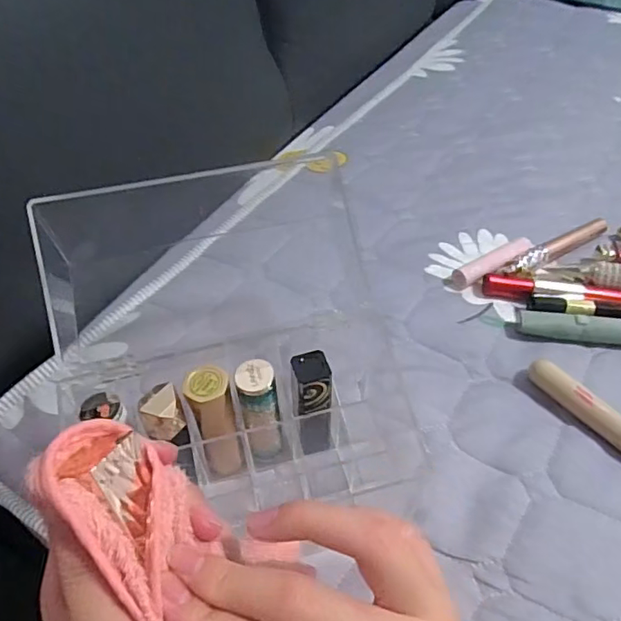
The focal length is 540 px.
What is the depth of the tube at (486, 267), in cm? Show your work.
Edge pixels: (453, 284), (529, 240)
Actual span ≈ 7.5 cm
Span in pixels = sqrt((529 - 453)^2 + (284 - 240)^2) = 88 px
Distance from the camera = focal length * actual span / span in pixels = 540 * 7.5 / 88 = 46.0 cm
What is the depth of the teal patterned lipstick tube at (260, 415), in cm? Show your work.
Edge pixels: (251, 359), (264, 460)
Actual span ≈ 6.2 cm
Span in pixels = sqrt((264 - 251)^2 + (460 - 359)^2) = 102 px
Distance from the camera = focal length * actual span / span in pixels = 540 * 6.2 / 102 = 32.8 cm
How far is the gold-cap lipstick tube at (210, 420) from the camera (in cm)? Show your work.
Edge pixels: (203, 366), (222, 477)
Actual span ≈ 6.7 cm
Span in pixels = sqrt((222 - 203)^2 + (477 - 366)^2) = 113 px
Distance from the camera = focal length * actual span / span in pixels = 540 * 6.7 / 113 = 32.0 cm
